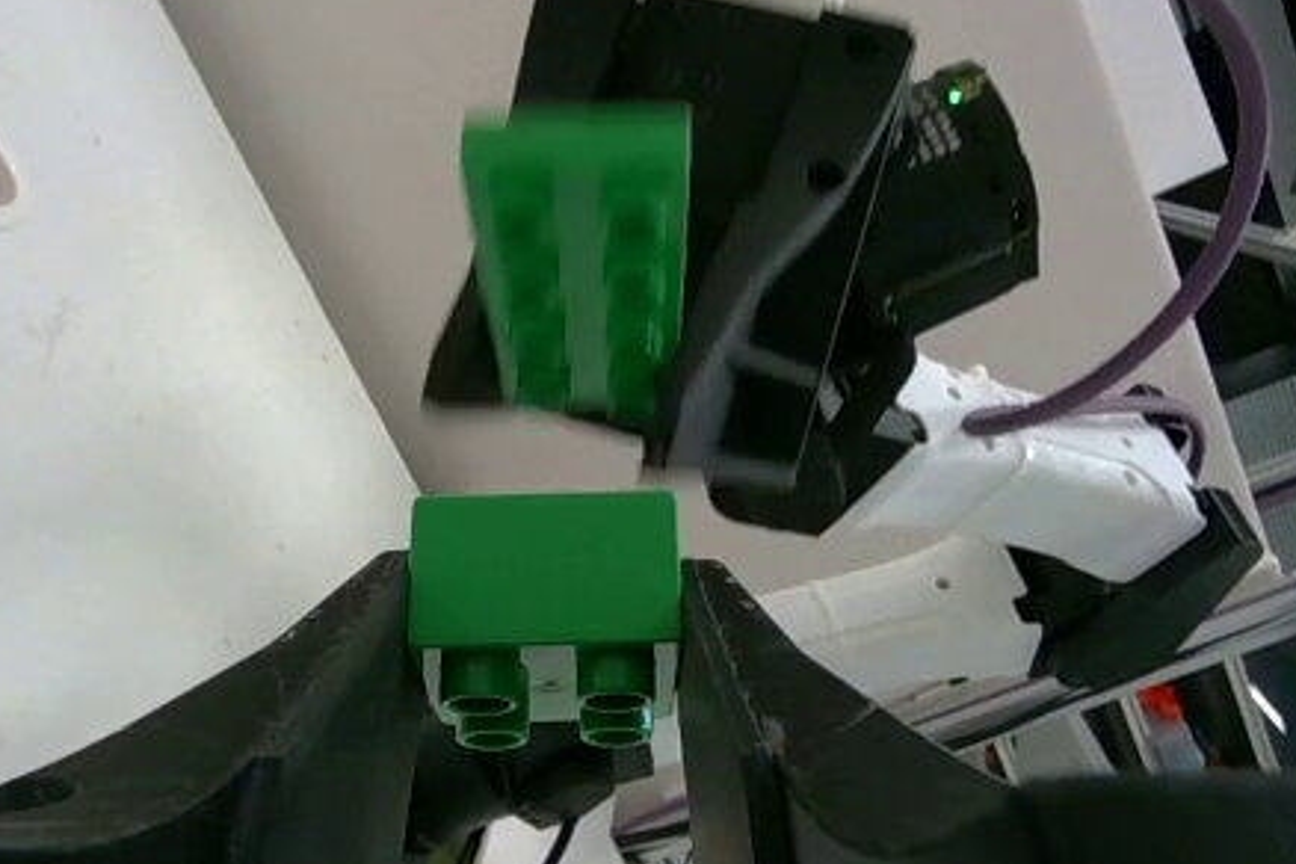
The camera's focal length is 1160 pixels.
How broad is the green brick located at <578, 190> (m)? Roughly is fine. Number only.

0.03

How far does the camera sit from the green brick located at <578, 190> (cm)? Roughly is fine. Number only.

16

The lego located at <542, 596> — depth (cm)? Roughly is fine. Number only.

13

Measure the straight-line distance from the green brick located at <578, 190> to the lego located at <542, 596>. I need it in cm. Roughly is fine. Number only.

6

